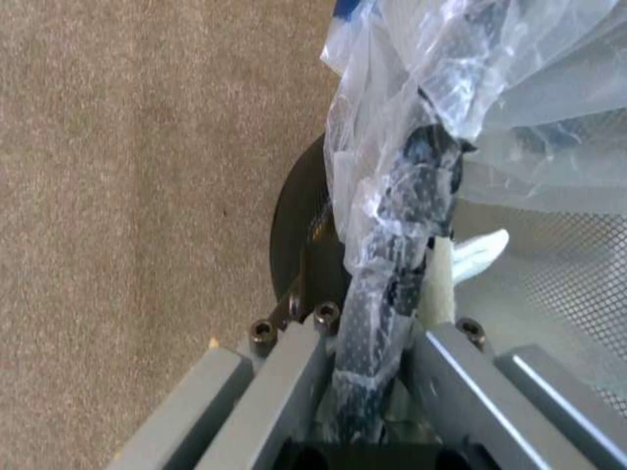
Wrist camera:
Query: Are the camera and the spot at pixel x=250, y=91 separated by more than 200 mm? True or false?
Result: True.
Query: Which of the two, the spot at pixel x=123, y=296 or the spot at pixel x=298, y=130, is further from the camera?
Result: The spot at pixel x=298, y=130.
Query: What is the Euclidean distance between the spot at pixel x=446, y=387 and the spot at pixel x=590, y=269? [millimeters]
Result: 192 mm.
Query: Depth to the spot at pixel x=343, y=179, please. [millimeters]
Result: 134 mm.
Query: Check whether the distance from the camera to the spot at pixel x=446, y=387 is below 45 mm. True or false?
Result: False.
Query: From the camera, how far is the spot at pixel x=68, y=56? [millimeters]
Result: 317 mm.
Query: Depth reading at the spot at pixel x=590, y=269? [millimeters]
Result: 205 mm.
